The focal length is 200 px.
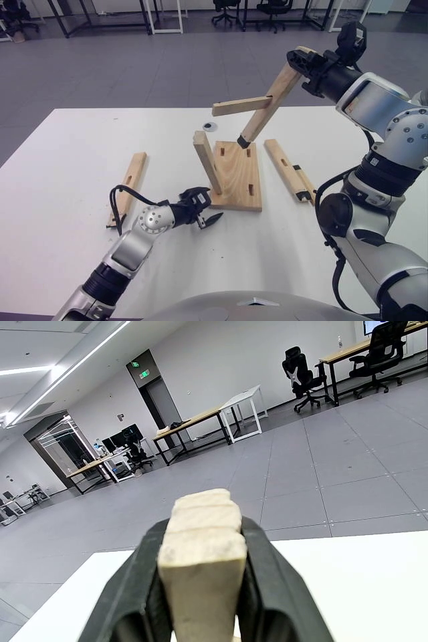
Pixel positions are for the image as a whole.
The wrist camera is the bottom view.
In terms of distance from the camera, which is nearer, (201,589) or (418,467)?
(201,589)

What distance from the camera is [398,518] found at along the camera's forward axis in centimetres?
113.7

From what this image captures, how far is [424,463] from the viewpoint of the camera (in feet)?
4.535

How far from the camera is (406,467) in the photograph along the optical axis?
142.2 cm

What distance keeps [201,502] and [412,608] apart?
1.246 feet

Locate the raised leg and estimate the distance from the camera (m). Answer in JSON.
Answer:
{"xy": [201, 549], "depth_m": 0.060}

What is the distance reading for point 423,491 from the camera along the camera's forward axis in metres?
1.206

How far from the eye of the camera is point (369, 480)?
147.1 centimetres

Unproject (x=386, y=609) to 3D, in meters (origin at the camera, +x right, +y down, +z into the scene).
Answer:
(0.257, 0.159, 0.291)

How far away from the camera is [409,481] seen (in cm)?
131.1

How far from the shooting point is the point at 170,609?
0.064 meters

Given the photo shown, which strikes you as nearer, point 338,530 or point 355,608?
point 355,608

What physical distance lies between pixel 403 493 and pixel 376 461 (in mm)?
444

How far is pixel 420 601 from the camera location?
28.1 cm

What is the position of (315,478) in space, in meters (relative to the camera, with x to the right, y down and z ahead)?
(0.917, -0.194, 1.768)

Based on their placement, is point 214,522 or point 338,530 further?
point 338,530

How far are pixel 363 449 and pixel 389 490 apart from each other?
64.7 centimetres

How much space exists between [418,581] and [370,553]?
0.074 meters
